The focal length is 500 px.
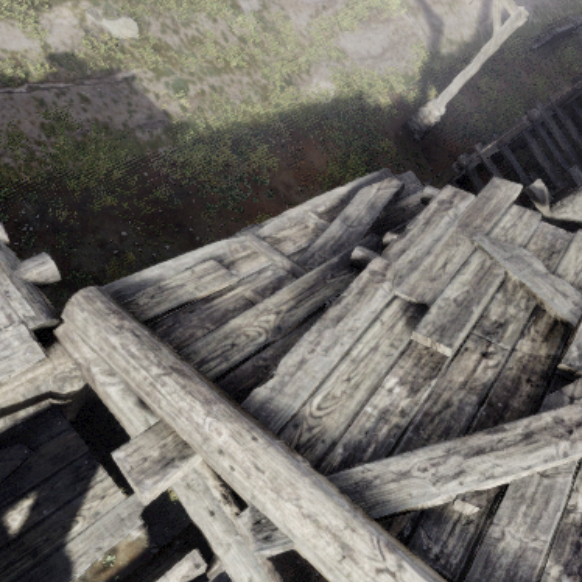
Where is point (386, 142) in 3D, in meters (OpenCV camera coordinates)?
(3.11, -4.65, 15.83)

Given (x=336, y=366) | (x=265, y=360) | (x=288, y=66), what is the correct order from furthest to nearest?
(x=288, y=66)
(x=265, y=360)
(x=336, y=366)

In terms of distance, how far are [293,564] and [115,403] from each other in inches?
231

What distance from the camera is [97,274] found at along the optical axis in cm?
1073

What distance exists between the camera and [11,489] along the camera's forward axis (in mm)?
6686

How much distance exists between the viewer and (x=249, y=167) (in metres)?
13.5

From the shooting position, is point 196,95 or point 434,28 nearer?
point 196,95

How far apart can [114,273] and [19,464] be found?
4869mm

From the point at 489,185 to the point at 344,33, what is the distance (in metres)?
13.3

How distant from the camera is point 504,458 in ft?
10.7

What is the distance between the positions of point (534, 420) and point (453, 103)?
56.3 ft

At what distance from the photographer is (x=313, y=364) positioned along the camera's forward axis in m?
4.09

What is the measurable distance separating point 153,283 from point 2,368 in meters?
1.44

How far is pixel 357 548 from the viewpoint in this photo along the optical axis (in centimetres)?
285

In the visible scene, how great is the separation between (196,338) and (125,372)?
2.54 ft

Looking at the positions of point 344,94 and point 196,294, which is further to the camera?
point 344,94

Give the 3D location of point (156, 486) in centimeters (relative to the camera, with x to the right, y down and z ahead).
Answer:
(-96, 144, 373)

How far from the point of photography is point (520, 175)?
12.7 meters

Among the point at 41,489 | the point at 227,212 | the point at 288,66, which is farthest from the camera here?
the point at 288,66

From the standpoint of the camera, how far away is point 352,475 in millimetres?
3335

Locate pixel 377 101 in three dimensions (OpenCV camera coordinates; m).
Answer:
(2.91, -6.10, 16.45)

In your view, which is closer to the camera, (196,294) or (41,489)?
(196,294)

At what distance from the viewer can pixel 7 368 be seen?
174 inches
